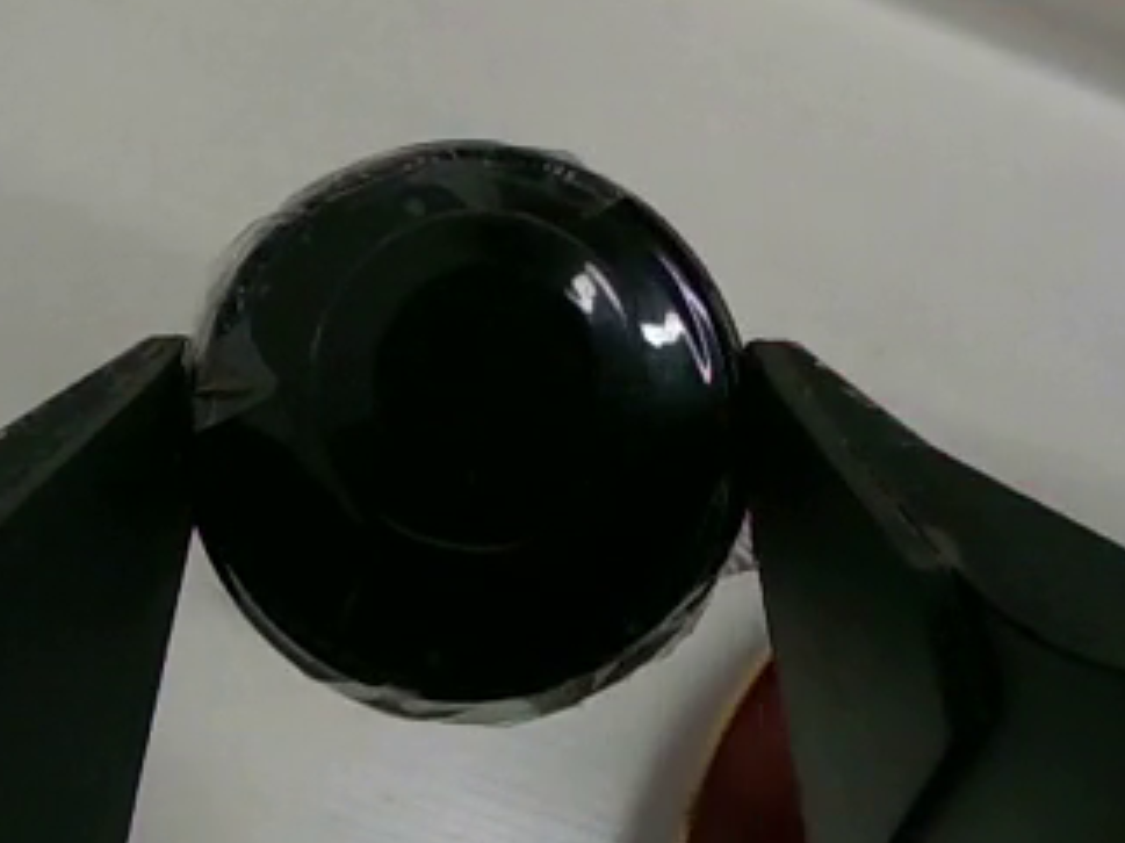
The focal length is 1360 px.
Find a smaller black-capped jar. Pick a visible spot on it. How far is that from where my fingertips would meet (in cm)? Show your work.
Where the fingertips would meet: pixel (471, 373), depth ≈ 14.9 cm
Smaller black-capped jar: pixel (464, 357), depth ≈ 12.5 cm
Ahead = object depth - fingertip depth = 12.5 - 14.9 = -2.4 cm
Right of the fingertips ≈ 0.0 cm
Down from the fingertips ≈ -0.4 cm
Total distance = √(ahead² + right² + down²) = √((-2.4)² + 0.0² + (-0.4)²) = 2.4 cm
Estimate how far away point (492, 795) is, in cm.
38.8
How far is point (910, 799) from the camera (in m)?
0.089
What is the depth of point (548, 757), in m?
0.399
